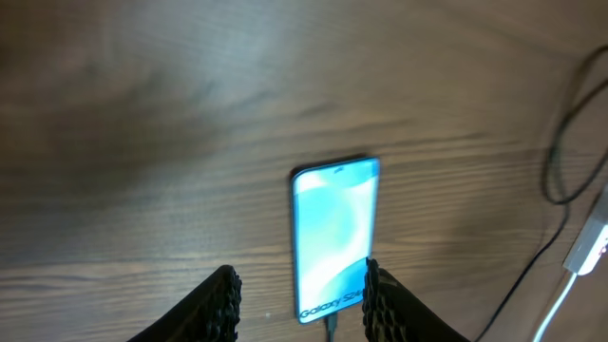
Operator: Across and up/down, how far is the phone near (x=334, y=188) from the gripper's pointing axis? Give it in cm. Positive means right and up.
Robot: 2.4, -4.6
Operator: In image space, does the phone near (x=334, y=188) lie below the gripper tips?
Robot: no
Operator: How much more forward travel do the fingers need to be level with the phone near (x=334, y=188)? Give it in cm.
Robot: 14.0
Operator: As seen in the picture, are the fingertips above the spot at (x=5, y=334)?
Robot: yes
